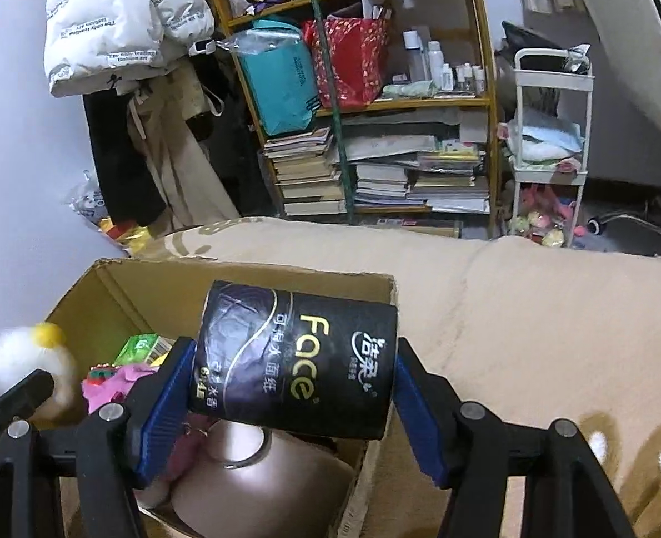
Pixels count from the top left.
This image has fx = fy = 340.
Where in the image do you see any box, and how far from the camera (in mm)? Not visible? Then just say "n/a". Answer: (110, 292), 257 mm
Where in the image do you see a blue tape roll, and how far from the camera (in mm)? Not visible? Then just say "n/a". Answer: n/a
